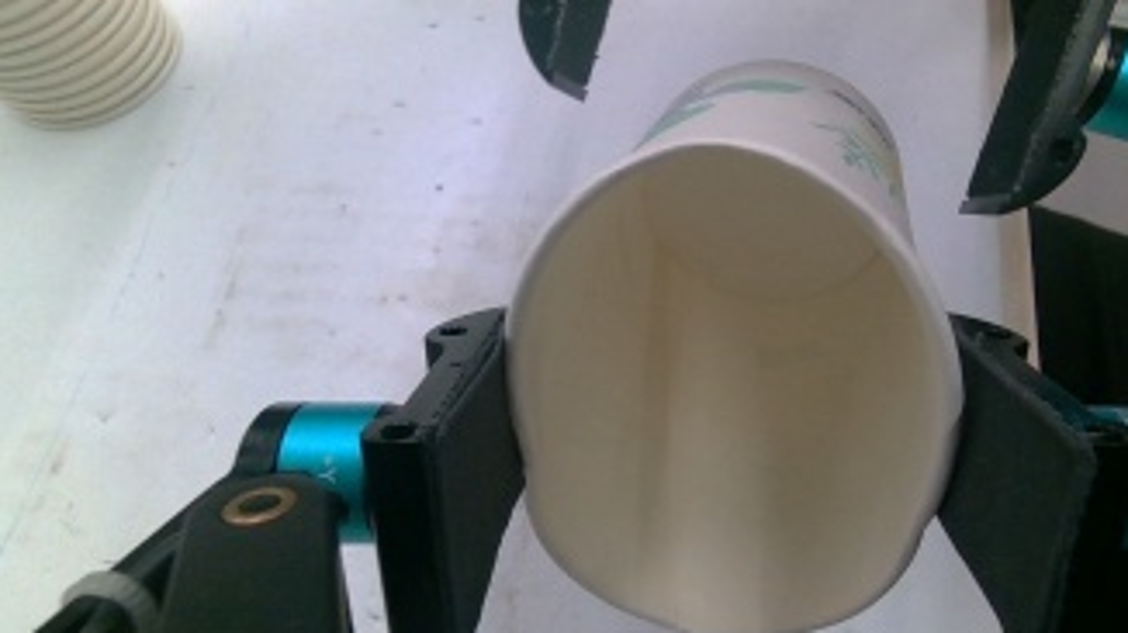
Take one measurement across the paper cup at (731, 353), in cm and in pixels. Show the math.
Real size ≈ 5.4 cm
Endpoints: (514, 383), (946, 324)
Apparent size = sqrt((946 - 514)^2 + (383 - 324)^2) = 436 px
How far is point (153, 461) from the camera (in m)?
0.235
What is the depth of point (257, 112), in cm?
29.1
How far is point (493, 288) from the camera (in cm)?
25.5
